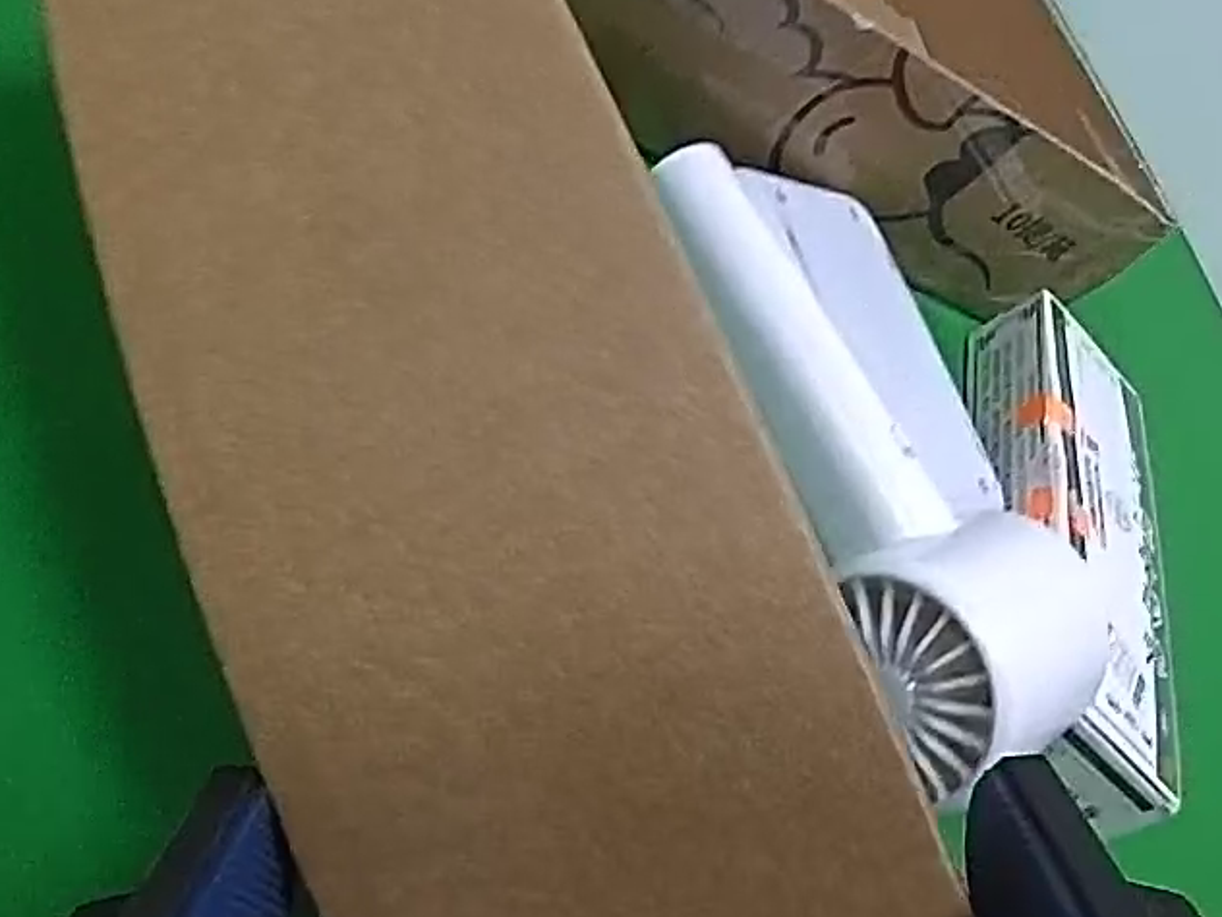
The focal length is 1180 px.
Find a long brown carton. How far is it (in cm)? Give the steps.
Position in the image: (611, 834)
Endpoints: (256, 754), (801, 520)
Size in the image = √((801 - 256)² + (754 - 520)²) = 593 px
Real size ≈ 6.0 cm
Depth = focal length · real size / size in the image = 1180 · 6.0 / 593 = 11.9 cm
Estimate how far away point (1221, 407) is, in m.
0.693
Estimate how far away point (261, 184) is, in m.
0.125
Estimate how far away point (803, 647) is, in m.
0.111
